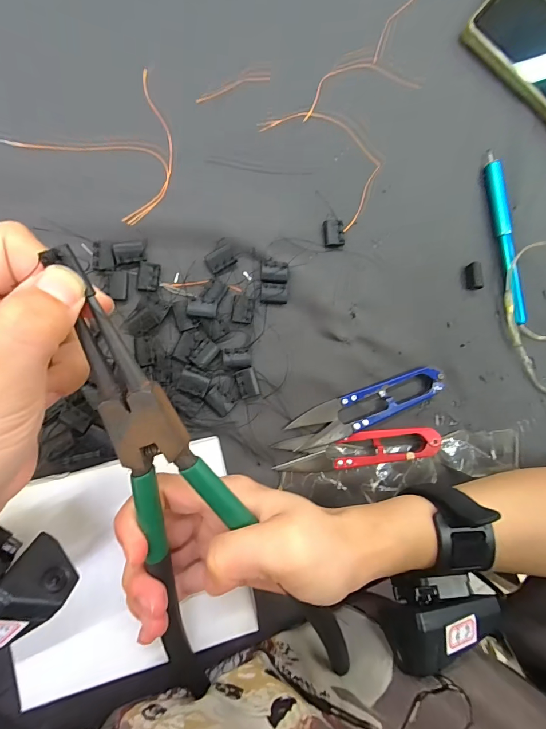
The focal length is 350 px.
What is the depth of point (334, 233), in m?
0.260
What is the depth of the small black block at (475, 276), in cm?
27.0
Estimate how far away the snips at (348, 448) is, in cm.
24.7
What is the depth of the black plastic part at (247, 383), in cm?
24.3
